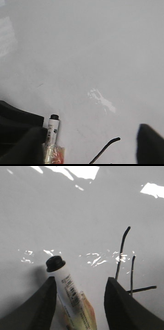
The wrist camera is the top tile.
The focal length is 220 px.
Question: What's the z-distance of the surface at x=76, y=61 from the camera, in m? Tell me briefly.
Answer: Roughly 0.395 m from the viewpoint.

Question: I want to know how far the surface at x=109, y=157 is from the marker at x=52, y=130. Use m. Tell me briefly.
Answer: About 0.099 m, straight-line.

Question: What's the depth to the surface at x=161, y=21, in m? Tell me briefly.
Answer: Around 0.321 m.

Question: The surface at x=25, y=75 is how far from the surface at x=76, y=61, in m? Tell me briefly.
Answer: 0.132 m

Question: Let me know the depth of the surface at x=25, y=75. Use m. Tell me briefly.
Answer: Close to 0.468 m.

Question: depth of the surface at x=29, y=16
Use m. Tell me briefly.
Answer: Approximately 0.507 m.

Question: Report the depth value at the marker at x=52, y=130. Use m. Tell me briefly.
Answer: About 0.359 m from the camera.

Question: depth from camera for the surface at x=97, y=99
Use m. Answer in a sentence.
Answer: It's about 0.353 m away.

